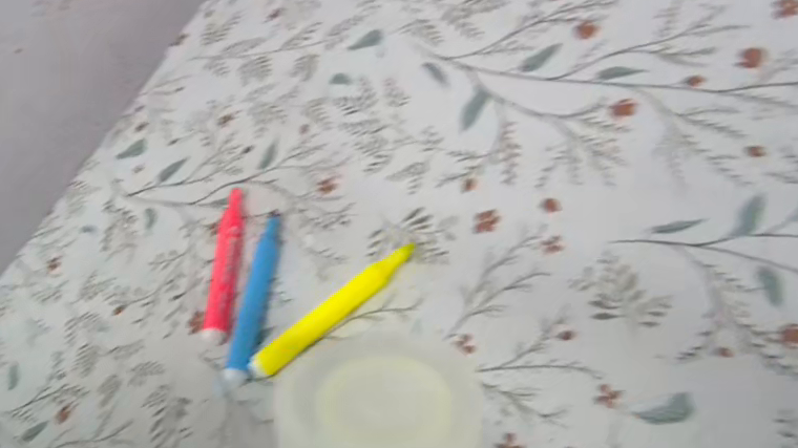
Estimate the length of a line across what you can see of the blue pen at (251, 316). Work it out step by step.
True span ≈ 11.9 cm
Endpoints: (235, 383), (276, 213)
Span in pixels = √((276 - 235)² + (383 - 213)²) = 175 px
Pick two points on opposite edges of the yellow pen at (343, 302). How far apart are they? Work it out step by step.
True span ≈ 12.2 cm
Endpoints: (253, 372), (413, 249)
Span in pixels = √((413 - 253)² + (372 - 249)²) = 202 px
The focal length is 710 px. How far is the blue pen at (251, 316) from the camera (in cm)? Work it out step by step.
Depth = focal length × true span / span in pixels = 710 × 11.9 / 175 = 48.3 cm
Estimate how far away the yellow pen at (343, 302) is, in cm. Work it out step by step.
Depth = focal length × true span / span in pixels = 710 × 12.2 / 202 = 42.9 cm
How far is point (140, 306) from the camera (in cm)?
51.8
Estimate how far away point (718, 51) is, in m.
0.42
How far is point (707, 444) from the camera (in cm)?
32.3
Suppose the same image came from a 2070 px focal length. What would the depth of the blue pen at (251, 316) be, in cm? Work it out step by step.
Depth = focal length × true span / span in pixels = 2070 × 11.9 / 175 = 140.8 cm
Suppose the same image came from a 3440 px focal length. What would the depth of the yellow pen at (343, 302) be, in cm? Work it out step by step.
Depth = focal length × true span / span in pixels = 3440 × 12.2 / 202 = 207.8 cm
